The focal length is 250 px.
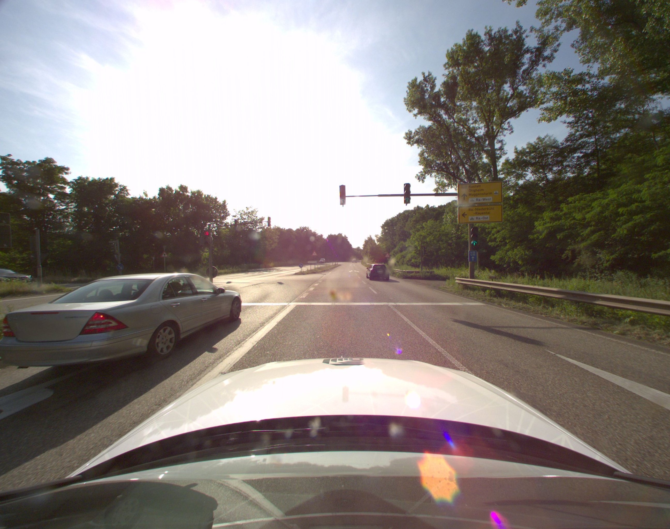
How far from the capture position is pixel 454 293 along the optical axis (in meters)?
12.6

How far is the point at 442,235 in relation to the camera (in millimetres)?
38215

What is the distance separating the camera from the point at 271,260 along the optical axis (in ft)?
213

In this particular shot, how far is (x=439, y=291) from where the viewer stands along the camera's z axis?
1337cm

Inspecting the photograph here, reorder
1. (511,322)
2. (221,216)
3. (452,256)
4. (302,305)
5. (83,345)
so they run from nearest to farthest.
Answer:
(83,345) → (511,322) → (302,305) → (452,256) → (221,216)

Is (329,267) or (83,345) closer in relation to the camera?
(83,345)

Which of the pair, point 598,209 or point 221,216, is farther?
point 221,216

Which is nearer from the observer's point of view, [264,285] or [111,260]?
[264,285]

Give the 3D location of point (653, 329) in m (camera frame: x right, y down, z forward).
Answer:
(6.40, 1.34, 5.10)

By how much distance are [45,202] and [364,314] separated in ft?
152

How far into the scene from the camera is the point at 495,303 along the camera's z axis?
30.7ft

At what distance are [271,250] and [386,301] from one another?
54.6 meters

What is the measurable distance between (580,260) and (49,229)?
59.8m

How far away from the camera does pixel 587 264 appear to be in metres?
20.1

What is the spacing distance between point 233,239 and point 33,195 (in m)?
27.9

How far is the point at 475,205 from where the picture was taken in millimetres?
14309

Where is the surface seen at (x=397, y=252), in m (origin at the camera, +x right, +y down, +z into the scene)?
(15.25, -2.77, 66.52)

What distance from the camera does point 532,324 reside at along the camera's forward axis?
625cm

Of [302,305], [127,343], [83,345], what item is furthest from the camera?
[302,305]

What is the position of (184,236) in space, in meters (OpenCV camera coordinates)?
(-27.48, -4.60, 44.26)

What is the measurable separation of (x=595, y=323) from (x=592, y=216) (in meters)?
17.0

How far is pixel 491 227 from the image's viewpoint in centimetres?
3084

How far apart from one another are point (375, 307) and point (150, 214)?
42.1m
